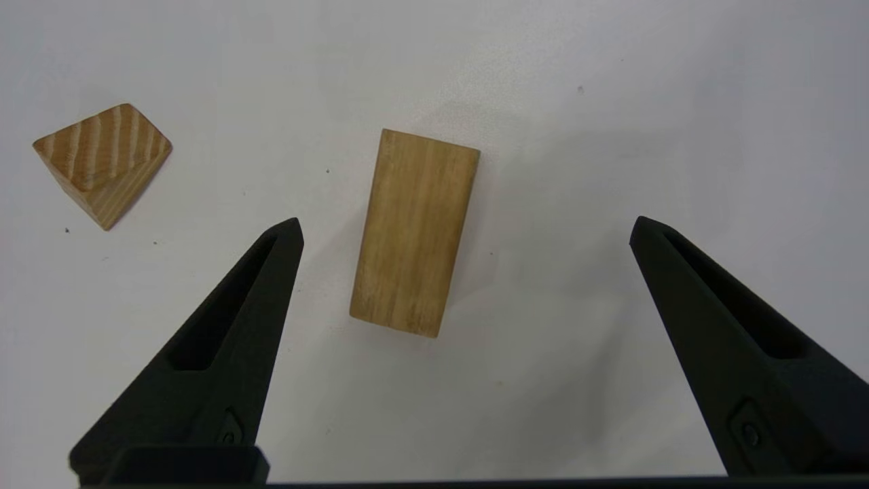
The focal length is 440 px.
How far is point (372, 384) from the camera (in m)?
0.173
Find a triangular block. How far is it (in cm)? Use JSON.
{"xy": [102, 173], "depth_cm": 15.2}
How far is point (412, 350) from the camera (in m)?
0.169
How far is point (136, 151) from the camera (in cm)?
15.9
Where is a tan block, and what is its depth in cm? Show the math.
Position in the image: (414, 233)
Opposite edges: (389, 327), (432, 139)
Apparent size = sqrt((432 - 389)^2 + (327 - 139)^2) = 193 px
True size: about 5.8 cm
Distance from the camera = focal length * true size / apparent size = 440 * 5.8 / 193 = 13.2 cm
